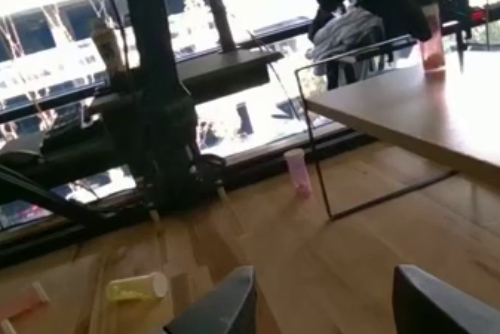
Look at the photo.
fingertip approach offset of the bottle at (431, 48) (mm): 409
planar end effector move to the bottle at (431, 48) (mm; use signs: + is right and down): +132, -31
